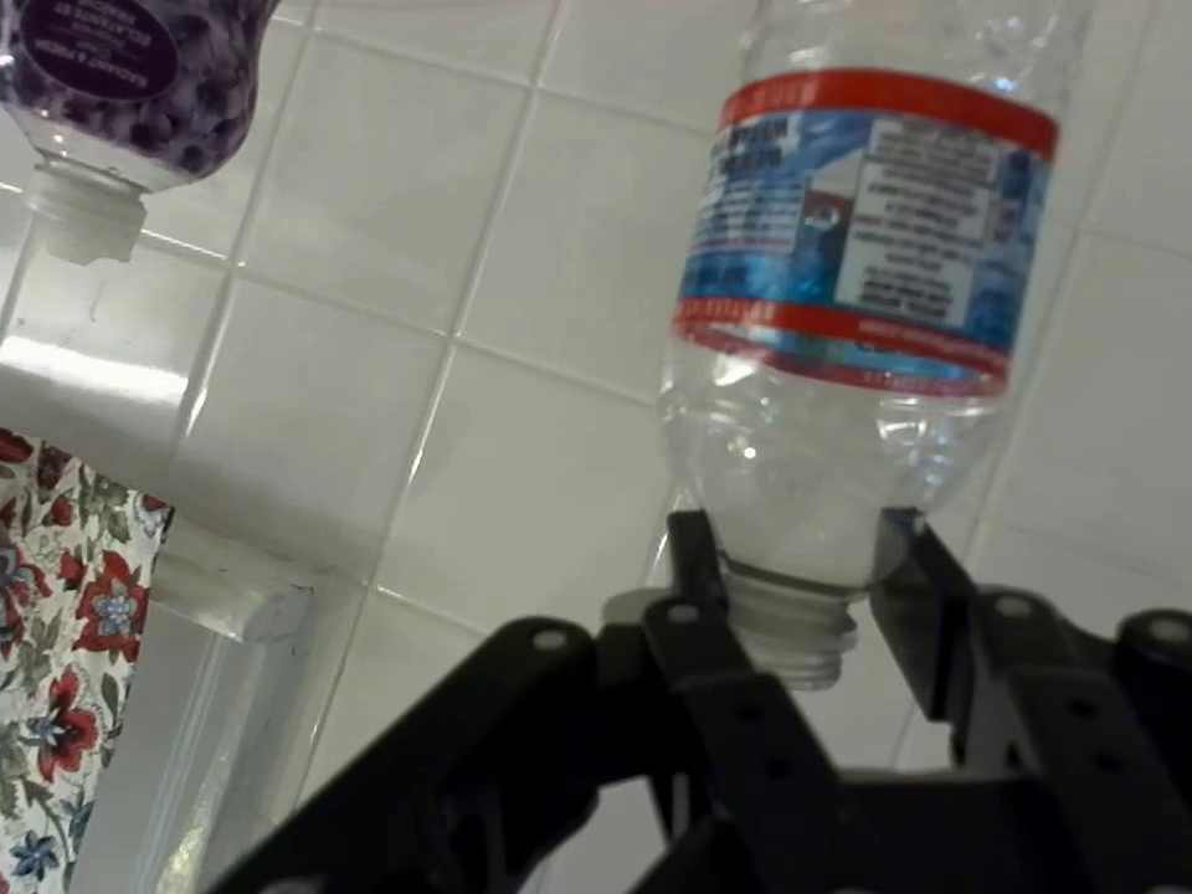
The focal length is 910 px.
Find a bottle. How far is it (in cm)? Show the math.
Location: (843, 330)
Edges: (680, 287), (1008, 358)
Span in pixels = √((1008 - 680)² + (358 - 287)²) = 336 px
Actual span ≈ 5.4 cm
Depth = focal length × actual span / span in pixels = 910 × 5.4 / 336 = 14.6 cm
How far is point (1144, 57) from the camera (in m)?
0.327
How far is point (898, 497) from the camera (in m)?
0.146
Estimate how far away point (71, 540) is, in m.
0.361
